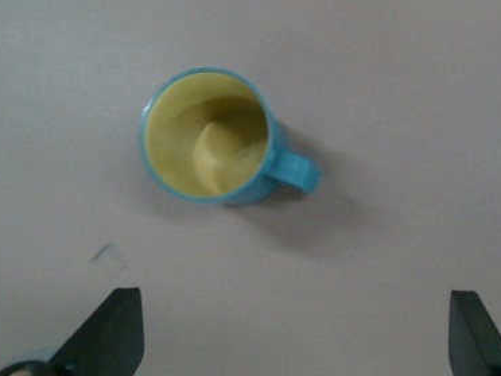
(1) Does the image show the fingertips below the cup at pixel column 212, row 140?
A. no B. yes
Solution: B
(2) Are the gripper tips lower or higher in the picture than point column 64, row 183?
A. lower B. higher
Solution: A
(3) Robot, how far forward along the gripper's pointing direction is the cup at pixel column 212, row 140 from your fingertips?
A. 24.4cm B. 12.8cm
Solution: A
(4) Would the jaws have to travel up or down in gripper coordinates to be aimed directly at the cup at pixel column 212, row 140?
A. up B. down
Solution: A
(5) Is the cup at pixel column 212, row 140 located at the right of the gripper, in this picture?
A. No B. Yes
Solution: A
